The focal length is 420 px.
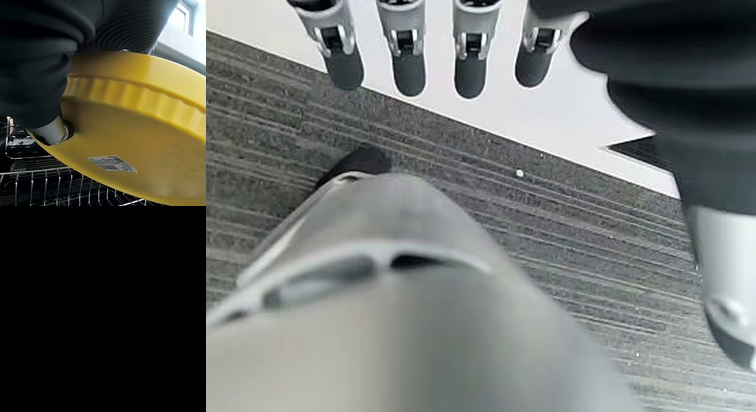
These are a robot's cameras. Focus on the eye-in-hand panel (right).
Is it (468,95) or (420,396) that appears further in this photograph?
(468,95)

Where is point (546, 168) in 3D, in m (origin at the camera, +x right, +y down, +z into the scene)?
(0.111, -0.065, 0.711)

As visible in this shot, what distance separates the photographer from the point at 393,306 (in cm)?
9.7

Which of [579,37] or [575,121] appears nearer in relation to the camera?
[579,37]

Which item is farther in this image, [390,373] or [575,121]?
[575,121]

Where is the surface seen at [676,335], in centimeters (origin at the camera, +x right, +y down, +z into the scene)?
(36.8, 24.3, 82.2)

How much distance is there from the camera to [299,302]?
103mm

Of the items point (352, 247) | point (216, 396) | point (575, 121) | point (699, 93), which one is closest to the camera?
point (699, 93)

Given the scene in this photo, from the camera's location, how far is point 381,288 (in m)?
0.102

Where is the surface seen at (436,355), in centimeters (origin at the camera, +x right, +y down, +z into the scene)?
(-0.9, 3.0, 8.7)

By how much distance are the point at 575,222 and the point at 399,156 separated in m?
0.321

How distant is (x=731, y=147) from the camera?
0.255ft

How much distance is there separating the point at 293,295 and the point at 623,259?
2.418ft

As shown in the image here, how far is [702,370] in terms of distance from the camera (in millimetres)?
847

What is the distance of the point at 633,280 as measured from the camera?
78.1 centimetres

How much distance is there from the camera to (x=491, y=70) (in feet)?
1.489

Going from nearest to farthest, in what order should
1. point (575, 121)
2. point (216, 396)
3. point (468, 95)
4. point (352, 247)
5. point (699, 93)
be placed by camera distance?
point (699, 93), point (216, 396), point (352, 247), point (468, 95), point (575, 121)

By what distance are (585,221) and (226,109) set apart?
0.564 metres

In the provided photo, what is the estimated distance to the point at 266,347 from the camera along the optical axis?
0.358ft

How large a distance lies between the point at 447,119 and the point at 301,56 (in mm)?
217

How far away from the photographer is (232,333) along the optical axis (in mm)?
114

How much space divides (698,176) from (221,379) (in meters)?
0.114

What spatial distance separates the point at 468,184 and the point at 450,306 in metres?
0.553
